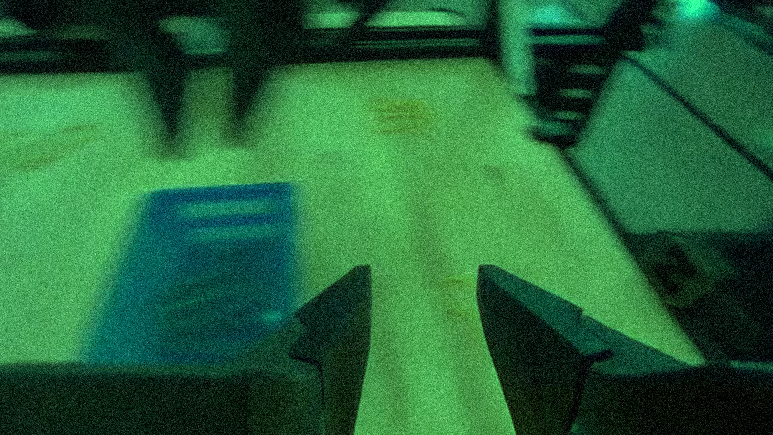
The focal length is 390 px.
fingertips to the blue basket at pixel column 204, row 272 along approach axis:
17.2 centimetres
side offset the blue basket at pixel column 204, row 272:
15.3 centimetres to the left
